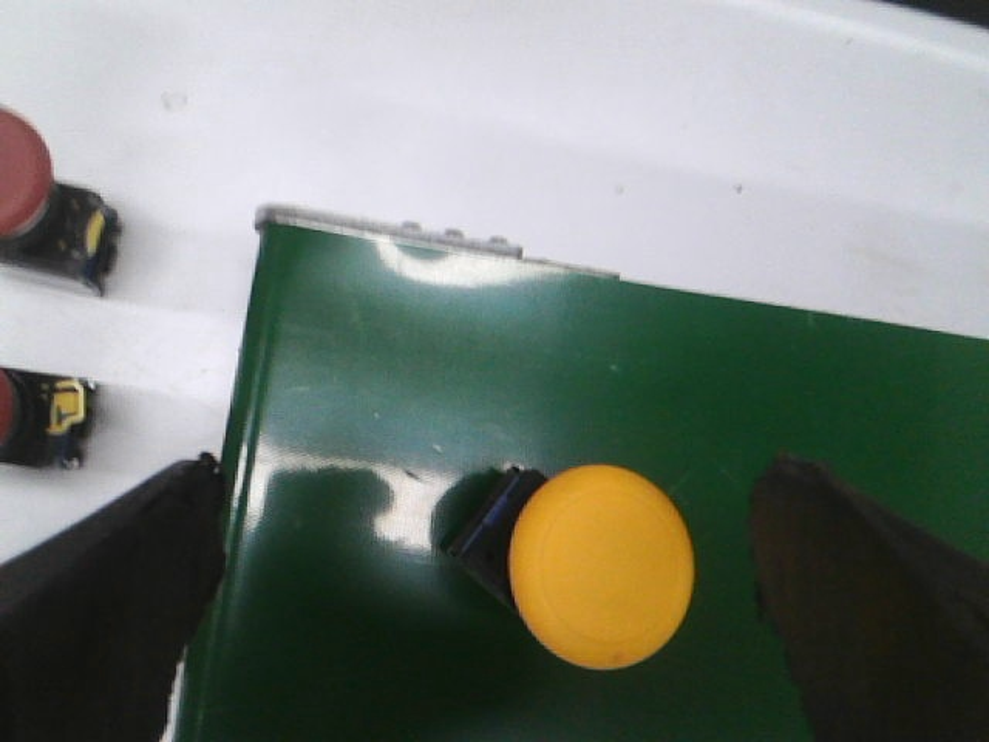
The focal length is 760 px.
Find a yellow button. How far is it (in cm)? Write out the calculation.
Location: (600, 565)
Endpoints: (525, 623), (656, 486)
Apparent size = √((656 − 525)² + (623 − 486)²) = 190 px
True size ≈ 4.1 cm
Depth = focal length × true size / apparent size = 760 × 4.1 / 190 = 16.4 cm
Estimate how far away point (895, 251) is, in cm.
34.4
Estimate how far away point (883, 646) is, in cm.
7.6
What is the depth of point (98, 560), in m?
0.07
